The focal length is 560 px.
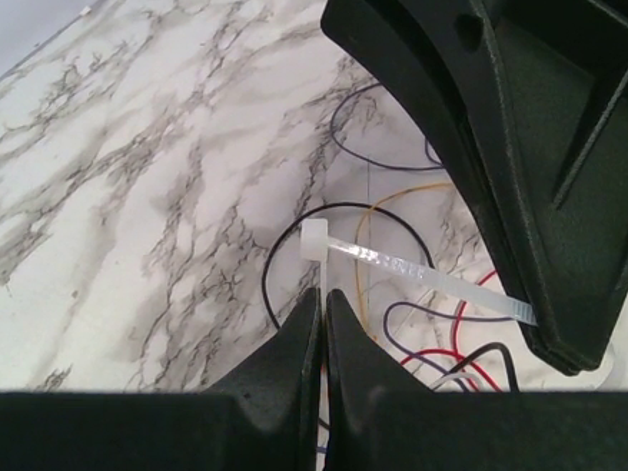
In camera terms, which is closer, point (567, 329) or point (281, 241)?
point (567, 329)

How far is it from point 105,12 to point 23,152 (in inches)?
8.79

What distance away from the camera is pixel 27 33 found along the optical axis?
0.629 metres

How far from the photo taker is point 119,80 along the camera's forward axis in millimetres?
533

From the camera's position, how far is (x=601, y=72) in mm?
142

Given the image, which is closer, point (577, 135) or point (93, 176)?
point (577, 135)

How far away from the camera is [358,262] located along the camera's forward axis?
13.75 inches

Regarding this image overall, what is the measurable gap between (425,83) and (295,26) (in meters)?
0.412

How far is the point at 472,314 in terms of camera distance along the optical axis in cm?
31.3

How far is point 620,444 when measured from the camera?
31mm

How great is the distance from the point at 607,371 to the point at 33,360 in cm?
33.3

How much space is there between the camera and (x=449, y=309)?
31.7 cm

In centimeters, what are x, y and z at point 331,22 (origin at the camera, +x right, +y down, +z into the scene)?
(0.5, -6.5, 16.9)

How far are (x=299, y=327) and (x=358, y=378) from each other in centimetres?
3.0

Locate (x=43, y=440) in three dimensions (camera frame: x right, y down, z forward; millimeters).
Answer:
(-16, 12, 33)

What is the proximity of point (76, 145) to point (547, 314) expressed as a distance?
0.454 m

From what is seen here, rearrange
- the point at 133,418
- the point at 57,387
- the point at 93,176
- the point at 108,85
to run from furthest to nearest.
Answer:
1. the point at 108,85
2. the point at 93,176
3. the point at 57,387
4. the point at 133,418

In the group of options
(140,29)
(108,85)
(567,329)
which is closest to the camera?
(567,329)

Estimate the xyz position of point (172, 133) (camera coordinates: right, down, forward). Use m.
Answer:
(-0.117, -0.084, 0.466)

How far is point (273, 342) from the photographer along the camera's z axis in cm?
10.6

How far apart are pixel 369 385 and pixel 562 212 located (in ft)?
0.240

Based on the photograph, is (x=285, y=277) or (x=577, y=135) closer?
(x=577, y=135)

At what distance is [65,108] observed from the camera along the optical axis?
20.57 inches
